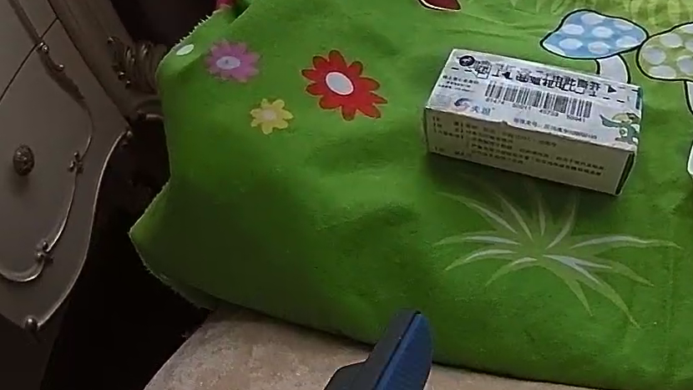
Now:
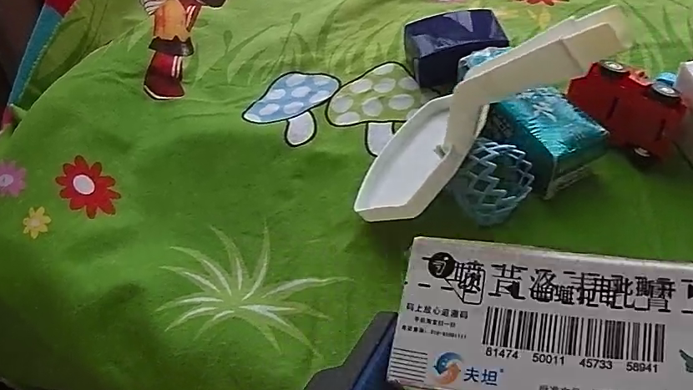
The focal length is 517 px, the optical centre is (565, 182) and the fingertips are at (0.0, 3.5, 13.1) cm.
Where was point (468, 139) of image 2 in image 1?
out of view
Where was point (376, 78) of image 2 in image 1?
[685, 35]
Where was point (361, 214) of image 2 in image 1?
out of view
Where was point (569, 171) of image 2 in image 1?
out of view
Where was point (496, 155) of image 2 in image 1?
out of view
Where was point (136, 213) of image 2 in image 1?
[408, 125]
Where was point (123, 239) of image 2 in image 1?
[391, 152]
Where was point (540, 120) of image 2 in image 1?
out of view
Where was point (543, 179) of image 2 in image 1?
out of view
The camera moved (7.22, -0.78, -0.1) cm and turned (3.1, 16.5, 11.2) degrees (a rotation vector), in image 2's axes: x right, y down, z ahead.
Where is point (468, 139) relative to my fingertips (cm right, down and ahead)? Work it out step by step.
Same point in image 1: out of view, so can't triangulate
Depth: about 18.1 cm
Right of the camera = (x - centre x) * depth / focal length = (468 - 565) * 18.1 / 517 = -3.4 cm
Down from the camera = (y - centre y) * depth / focal length = (139 - 182) * 18.1 / 517 = -1.5 cm
From the fingertips = (right, down, depth) - fingertips = (-3.4, -1.5, 18.1) - (0.0, 3.5, 13.1) = (-3.4, -5.0, 5.0) cm
Would the fingertips close on that exact spot? no
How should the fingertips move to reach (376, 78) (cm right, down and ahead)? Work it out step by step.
Same point in image 1: (685, 35)
Lens distortion: too large to triangulate
Depth: about 25.2 cm
Right of the camera: about -9.8 cm
Down from the camera: about -5.4 cm
From the fingertips = (right, down, depth) - fingertips = (-9.8, -5.4, 25.2) - (0.0, 3.5, 13.1) = (-9.8, -8.9, 12.1) cm
Would the fingertips close on that exact spot? no
